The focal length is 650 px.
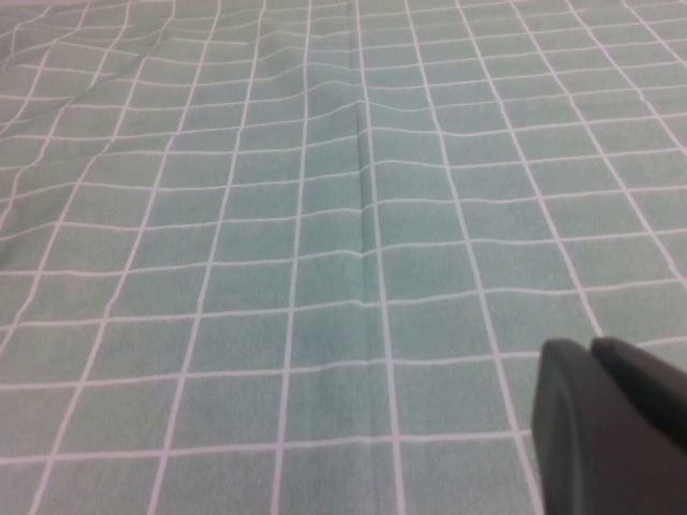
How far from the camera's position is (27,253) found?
0.38 metres

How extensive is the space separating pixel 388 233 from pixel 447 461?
14.4cm

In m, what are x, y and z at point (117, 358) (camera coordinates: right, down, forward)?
(-0.103, 0.045, 0.310)

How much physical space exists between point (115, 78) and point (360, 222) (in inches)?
11.57

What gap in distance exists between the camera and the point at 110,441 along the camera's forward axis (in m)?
0.27

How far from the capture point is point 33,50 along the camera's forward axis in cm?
59.4

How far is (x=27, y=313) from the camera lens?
13.37 inches

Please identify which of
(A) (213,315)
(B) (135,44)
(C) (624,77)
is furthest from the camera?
(B) (135,44)

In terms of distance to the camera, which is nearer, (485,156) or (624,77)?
(485,156)

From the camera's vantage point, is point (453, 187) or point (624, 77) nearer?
point (453, 187)

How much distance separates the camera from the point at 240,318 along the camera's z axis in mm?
320

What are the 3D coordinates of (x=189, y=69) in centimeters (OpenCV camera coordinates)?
(-12.1, -16.4, 54.5)

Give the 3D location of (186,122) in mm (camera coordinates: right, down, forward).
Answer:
(-109, -105, 479)

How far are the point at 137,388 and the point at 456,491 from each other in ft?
0.48

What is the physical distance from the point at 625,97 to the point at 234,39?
1.084 ft

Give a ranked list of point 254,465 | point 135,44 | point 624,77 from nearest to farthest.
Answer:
point 254,465, point 624,77, point 135,44

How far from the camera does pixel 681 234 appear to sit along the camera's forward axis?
0.33 m

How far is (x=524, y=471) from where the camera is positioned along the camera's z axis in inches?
9.28

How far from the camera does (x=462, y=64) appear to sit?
1.644 feet

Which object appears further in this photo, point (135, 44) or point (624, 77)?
point (135, 44)

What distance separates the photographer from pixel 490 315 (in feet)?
0.97

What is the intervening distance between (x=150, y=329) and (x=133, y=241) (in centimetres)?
7.5

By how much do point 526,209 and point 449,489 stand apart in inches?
7.00
